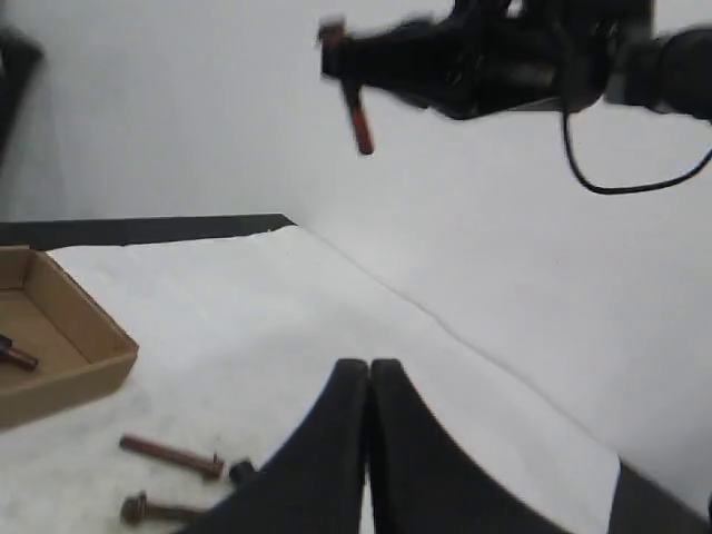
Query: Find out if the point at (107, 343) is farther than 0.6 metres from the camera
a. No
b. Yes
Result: a.
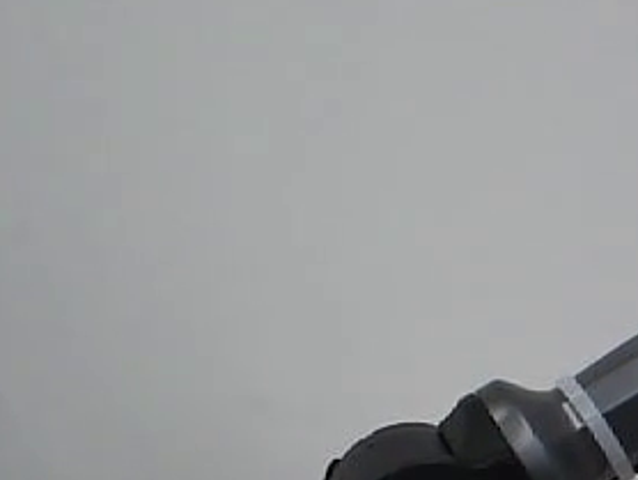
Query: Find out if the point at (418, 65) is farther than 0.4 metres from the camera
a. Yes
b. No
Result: a.
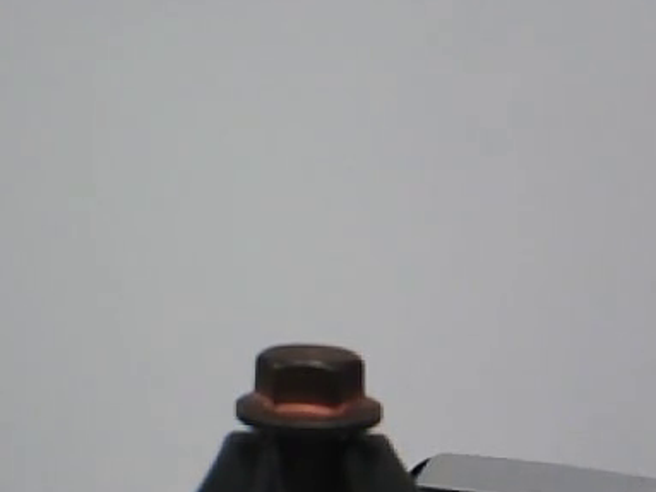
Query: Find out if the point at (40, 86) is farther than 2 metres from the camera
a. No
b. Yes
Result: a.
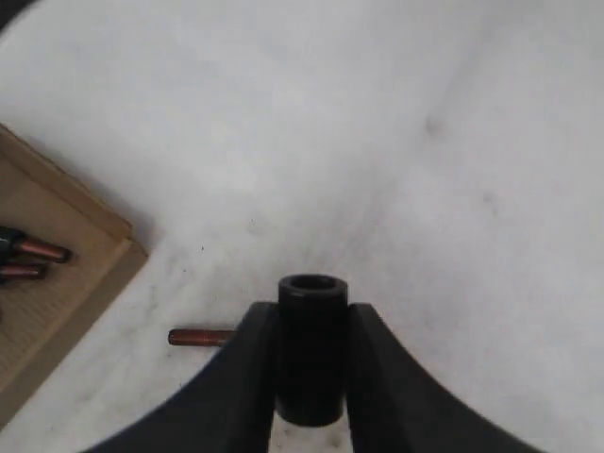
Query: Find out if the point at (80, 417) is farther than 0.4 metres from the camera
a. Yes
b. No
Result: b.
